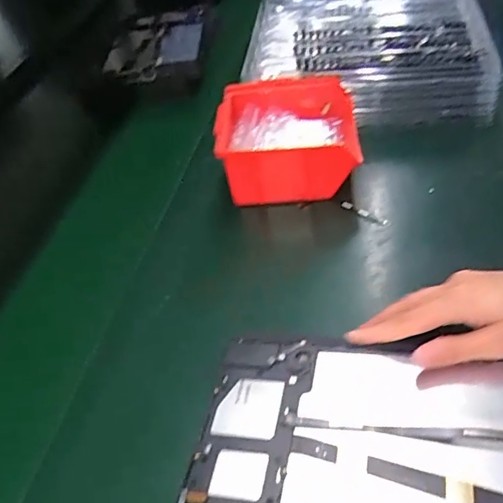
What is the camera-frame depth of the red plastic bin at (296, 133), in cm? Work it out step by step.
Edges: (213, 148), (362, 149)
Real span across the view ≈ 15.2 cm
Span in pixels = sqrt((362 - 213)^2 + (149 - 148)^2) = 149 px
Focal length ≈ 510 px
Distance from the camera = focal length * real span / span in pixels = 510 * 15.2 / 149 = 52.0 cm
